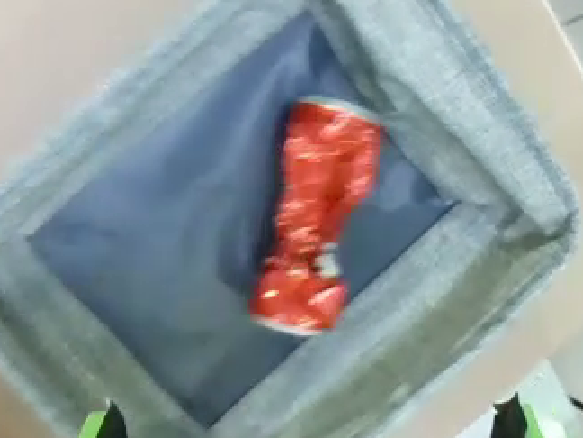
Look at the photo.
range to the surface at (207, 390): 38 cm
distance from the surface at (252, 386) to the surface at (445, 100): 20 cm
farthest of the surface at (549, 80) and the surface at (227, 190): The surface at (549, 80)
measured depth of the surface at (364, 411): 35 cm
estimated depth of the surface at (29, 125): 34 cm
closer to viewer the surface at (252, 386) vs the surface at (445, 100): The surface at (445, 100)
